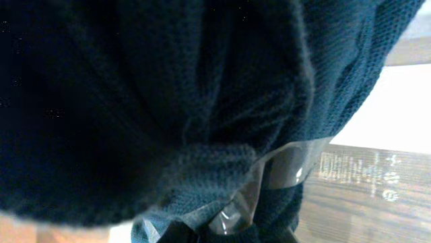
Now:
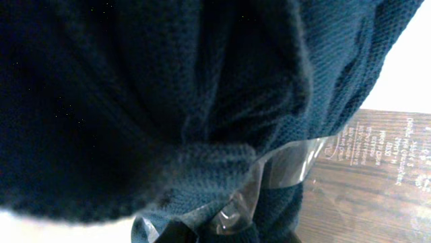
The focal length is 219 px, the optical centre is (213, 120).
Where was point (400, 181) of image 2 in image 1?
[373, 194]
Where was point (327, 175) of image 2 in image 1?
[325, 191]
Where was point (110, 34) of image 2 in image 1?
moved
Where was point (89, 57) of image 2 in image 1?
moved
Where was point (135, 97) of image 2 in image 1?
moved
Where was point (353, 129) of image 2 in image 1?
[341, 158]
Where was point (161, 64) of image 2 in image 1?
moved
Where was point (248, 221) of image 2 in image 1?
on the gripper
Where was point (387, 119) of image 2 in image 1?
[361, 152]
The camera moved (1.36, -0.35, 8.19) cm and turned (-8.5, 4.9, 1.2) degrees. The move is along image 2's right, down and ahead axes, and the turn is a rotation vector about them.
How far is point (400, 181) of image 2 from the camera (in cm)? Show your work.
Same point in image 1: (373, 194)
Lens distortion: small
Without the rotation = (373, 194) rotated by (8.5, -4.9, -1.2) degrees = (342, 153)
Parallax in x = 342 - 400 = -58 px
Pixels from centre = 342 - 213 = 129 px
Depth = (focal length * move right - pixels from centre * move ahead) / parallax = (219 * 1.36 - 129 * 8.19) / (-58) = (297.84 - 1056.51) / (-58) = -758.67 / (-58) = 13.1 cm
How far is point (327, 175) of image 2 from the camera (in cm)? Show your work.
Same point in image 1: (325, 191)
Lens distortion: small
Without the rotation = (325, 191) rotated by (8.5, -4.9, -1.2) degrees = (300, 153)
Parallax in x = 300 - 327 = -27 px
Pixels from centre = 300 - 213 = 87 px
Depth = (focal length * move right - pixels from centre * move ahead) / parallax = (219 * 1.36 - 87 * 8.19) / (-27) = (297.84 - 712.53) / (-27) = -414.69 / (-27) = 15.4 cm
